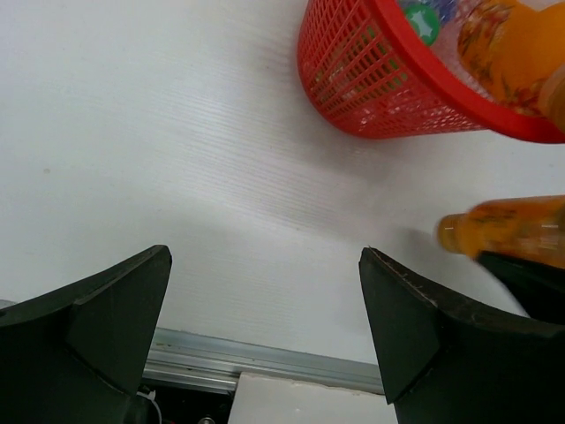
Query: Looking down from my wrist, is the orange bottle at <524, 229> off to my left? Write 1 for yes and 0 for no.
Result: 0
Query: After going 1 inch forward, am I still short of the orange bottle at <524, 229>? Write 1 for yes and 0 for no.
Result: 1
